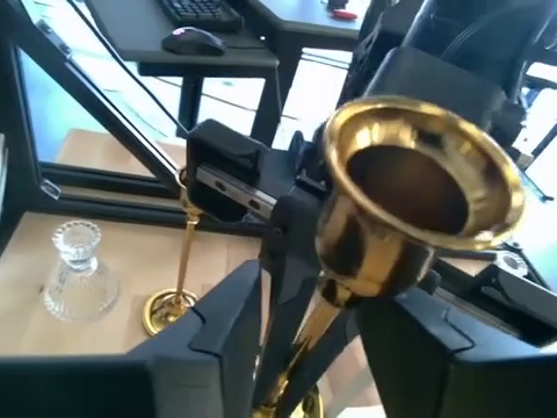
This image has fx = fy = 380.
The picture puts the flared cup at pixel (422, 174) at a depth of 8.0 centimeters.
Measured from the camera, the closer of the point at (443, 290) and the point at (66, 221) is the point at (443, 290).
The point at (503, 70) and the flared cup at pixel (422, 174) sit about 11.8 centimeters from each other.
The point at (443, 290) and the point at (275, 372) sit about 9.3 centimeters from each other.
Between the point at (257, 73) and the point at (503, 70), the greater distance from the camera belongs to the point at (257, 73).
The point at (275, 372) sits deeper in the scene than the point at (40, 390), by 10.1 centimeters.
